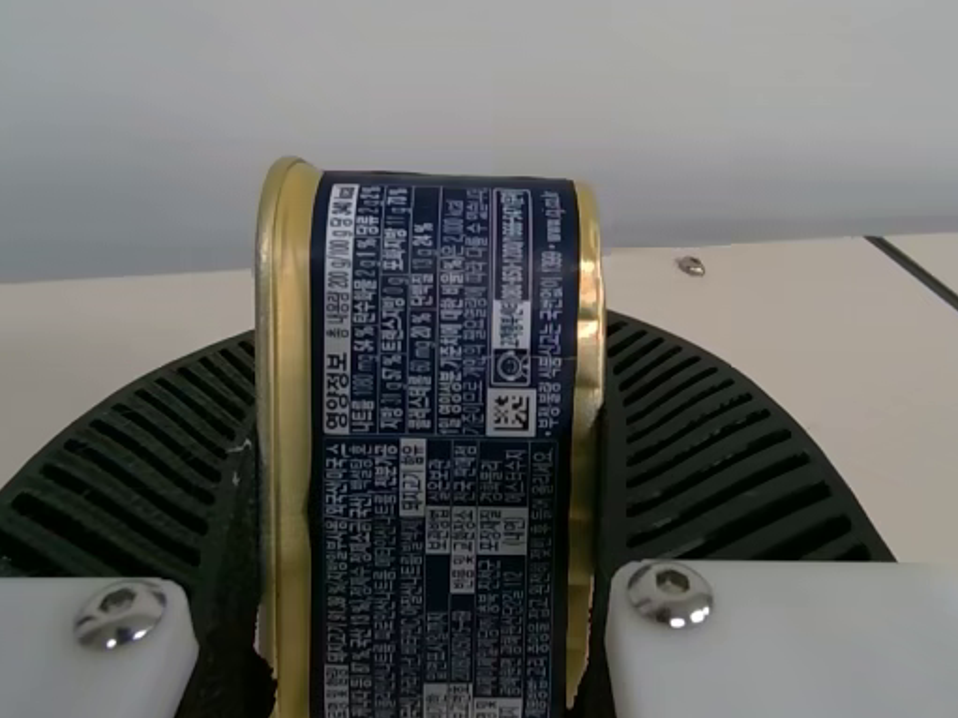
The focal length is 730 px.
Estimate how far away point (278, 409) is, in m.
0.10
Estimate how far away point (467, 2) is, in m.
0.31
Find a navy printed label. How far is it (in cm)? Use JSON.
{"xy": [443, 276], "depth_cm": 9.9}
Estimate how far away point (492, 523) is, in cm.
10.1
